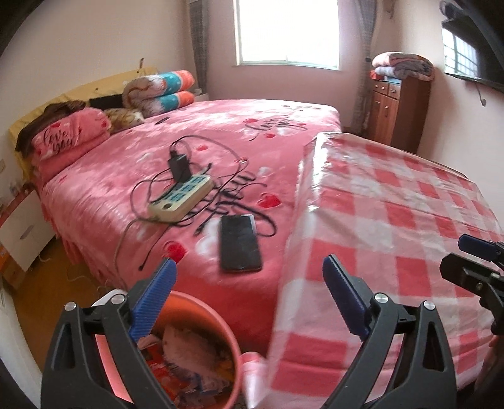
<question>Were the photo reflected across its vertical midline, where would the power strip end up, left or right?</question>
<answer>right</answer>
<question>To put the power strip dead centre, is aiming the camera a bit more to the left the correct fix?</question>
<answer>yes</answer>
